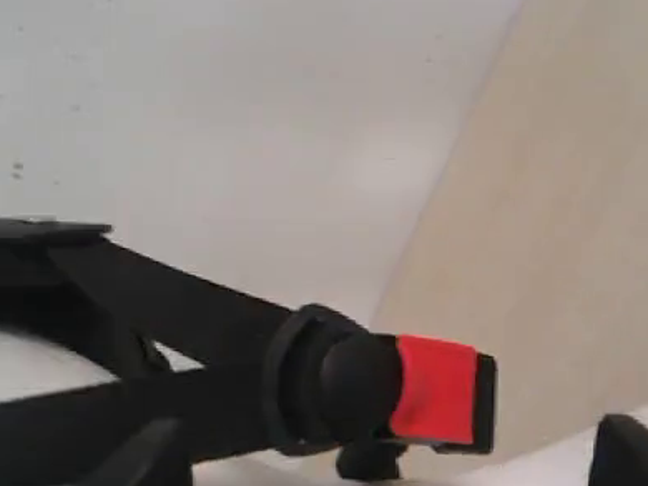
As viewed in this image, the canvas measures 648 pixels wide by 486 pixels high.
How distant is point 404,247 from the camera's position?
0.75 metres

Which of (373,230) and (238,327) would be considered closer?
(238,327)

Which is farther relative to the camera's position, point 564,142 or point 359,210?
point 359,210

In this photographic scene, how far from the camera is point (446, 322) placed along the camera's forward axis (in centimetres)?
58.4

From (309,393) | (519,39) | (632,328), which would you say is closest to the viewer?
(309,393)

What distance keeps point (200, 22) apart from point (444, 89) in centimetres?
18.9

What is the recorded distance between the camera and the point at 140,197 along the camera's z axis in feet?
2.25

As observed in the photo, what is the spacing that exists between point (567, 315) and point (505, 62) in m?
0.22

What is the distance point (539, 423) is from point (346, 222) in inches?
13.03

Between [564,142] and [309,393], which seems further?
[564,142]

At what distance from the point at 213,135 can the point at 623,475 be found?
22.51 inches

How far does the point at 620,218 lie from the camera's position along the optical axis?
390mm

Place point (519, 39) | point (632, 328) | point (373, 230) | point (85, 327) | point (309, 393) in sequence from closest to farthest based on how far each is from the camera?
1. point (309, 393)
2. point (85, 327)
3. point (632, 328)
4. point (519, 39)
5. point (373, 230)

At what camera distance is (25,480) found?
17.4 centimetres

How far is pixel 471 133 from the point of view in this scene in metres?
0.60

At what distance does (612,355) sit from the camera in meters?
0.37

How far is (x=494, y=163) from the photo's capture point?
55.1cm

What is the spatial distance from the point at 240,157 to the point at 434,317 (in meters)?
0.20

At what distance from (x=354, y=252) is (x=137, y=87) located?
24.5cm

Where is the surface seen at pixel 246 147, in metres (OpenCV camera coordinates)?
(-0.061, -0.075, 0.657)

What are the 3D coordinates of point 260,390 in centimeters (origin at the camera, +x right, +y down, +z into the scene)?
(-1.4, 3.1, 17.6)

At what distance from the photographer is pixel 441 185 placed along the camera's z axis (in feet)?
2.12

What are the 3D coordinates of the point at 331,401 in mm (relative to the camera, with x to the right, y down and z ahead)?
(2, 33, 171)
